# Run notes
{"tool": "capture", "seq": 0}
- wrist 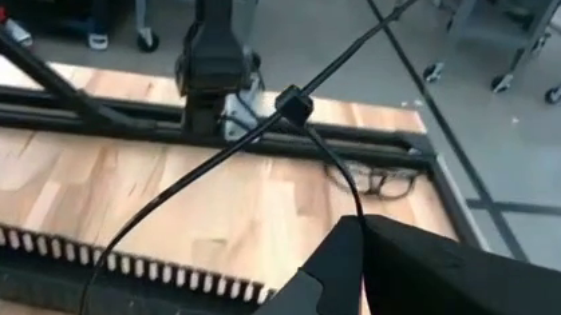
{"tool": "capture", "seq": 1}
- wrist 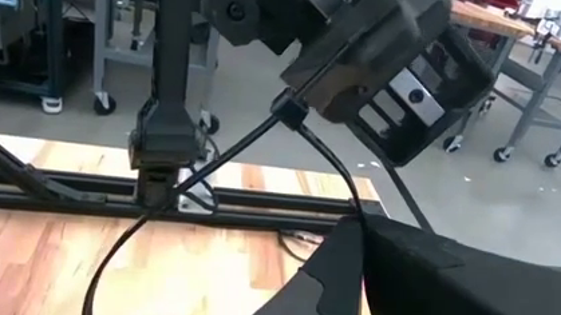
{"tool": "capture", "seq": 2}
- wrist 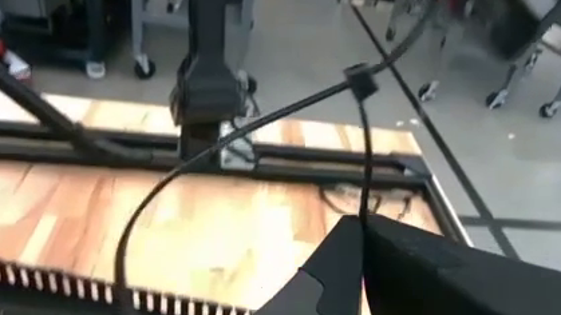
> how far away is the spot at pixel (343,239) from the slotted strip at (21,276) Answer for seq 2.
about 1.5 feet
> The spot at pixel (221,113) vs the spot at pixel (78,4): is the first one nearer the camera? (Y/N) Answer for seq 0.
Y
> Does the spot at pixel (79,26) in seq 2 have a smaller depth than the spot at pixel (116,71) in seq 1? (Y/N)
Y
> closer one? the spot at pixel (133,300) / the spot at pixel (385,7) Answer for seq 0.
the spot at pixel (133,300)
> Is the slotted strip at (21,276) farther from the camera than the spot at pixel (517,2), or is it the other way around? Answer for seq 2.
the slotted strip at (21,276)
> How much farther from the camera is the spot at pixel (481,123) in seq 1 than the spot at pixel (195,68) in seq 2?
11.0 feet
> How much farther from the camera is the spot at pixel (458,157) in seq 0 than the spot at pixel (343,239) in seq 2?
7.2 feet
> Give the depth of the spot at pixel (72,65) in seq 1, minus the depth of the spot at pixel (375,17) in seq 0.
-2.3 feet
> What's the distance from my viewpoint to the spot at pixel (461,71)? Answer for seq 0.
about 10.5 feet
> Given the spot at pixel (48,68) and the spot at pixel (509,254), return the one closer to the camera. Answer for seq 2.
the spot at pixel (509,254)
